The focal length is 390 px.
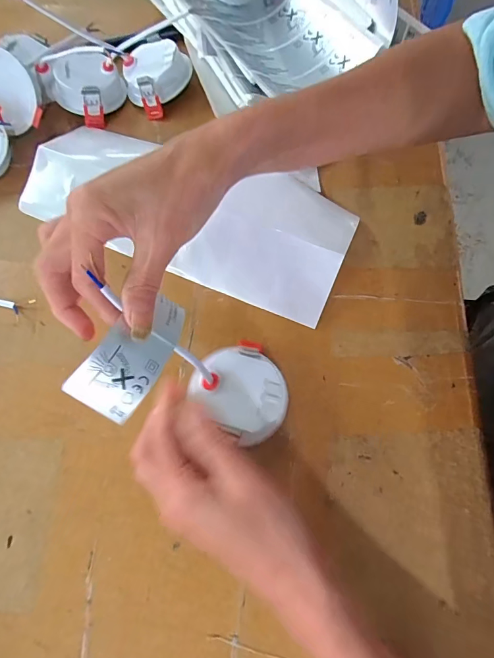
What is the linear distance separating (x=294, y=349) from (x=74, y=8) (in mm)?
526

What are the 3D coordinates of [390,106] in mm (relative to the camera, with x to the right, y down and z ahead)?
(95, -147, 261)

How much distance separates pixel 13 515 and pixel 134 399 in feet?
0.49

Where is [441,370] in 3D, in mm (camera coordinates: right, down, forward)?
(150, 32, 304)

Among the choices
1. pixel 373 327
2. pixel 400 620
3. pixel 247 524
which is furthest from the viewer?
pixel 373 327

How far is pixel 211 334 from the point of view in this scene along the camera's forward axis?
0.32 meters

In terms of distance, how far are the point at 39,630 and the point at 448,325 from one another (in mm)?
365

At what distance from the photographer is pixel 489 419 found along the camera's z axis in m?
0.33

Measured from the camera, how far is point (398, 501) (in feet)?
0.90

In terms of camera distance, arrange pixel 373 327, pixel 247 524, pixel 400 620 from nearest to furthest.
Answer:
1. pixel 247 524
2. pixel 400 620
3. pixel 373 327

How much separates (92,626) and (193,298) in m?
0.24

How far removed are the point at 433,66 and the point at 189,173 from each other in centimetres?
19.1

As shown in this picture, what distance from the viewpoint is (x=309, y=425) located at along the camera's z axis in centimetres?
29.6

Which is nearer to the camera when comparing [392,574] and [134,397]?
[134,397]

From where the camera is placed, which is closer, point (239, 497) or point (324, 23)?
point (239, 497)

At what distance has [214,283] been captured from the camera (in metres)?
0.33

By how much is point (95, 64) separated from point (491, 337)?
1.513ft

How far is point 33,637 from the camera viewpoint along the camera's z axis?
0.26m

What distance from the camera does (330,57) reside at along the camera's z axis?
35.9cm

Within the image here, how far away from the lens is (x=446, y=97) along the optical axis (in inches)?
10.52

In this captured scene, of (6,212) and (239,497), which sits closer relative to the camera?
(239,497)

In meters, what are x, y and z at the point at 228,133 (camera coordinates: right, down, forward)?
(-0.010, -0.107, 0.215)

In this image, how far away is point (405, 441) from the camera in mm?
289
